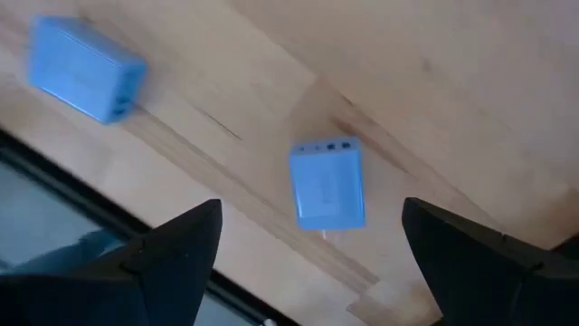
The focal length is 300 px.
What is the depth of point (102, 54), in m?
0.173
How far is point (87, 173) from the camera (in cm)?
24.3
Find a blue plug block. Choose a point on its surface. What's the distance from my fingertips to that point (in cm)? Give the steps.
Where the fingertips would meet: pixel (316, 211), depth ≈ 10.9 cm
Blue plug block: pixel (91, 72), depth ≈ 17.7 cm
Forward = object depth − fingertip depth = 17.7 − 10.9 = 6.8 cm
Right of the fingertips ≈ -13.0 cm
Down from the fingertips ≈ -7.2 cm
Total distance = √(forward² + right² + down²) = √(6.8² + (-13.0)² + (-7.2)²) = 16.3 cm
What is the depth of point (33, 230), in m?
0.266
